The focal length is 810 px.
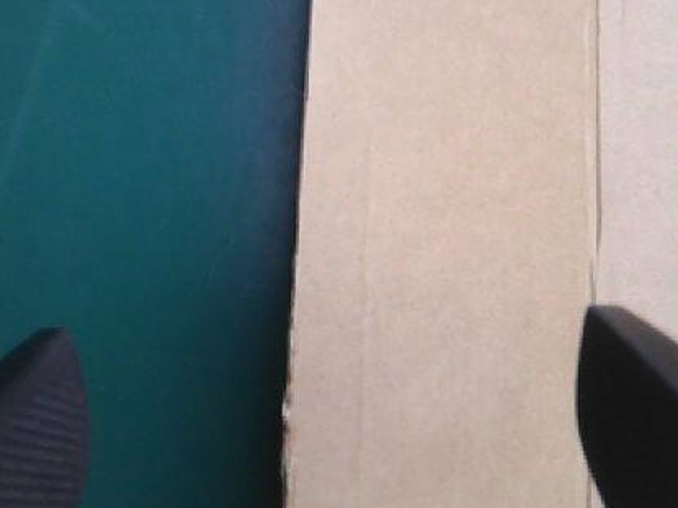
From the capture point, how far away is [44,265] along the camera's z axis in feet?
0.808

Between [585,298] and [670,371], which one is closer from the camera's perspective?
[670,371]

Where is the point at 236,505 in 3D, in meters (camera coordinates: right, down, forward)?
(-0.030, 0.072, 0.245)

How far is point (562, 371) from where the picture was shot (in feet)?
0.822

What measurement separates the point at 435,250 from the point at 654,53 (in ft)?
0.314

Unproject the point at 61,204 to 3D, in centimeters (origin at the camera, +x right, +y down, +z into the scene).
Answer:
(-8.6, -1.5, 24.7)

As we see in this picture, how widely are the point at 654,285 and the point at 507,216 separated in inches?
1.92

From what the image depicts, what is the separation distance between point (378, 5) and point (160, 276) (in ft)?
0.358

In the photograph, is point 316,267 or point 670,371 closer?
point 670,371

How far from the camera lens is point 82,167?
24.8cm

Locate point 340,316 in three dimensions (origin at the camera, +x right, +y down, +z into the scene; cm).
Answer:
(0.0, 1.8, 24.3)

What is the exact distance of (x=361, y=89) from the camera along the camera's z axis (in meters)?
0.250

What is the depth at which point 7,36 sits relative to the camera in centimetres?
25.0

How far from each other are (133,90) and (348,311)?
9.7 centimetres

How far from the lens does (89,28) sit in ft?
0.825

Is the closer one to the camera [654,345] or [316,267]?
[654,345]

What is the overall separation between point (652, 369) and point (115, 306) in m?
0.181

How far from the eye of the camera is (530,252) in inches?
9.93

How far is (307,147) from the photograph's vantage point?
247 mm

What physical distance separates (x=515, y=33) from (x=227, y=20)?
93 millimetres

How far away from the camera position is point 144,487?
244 mm
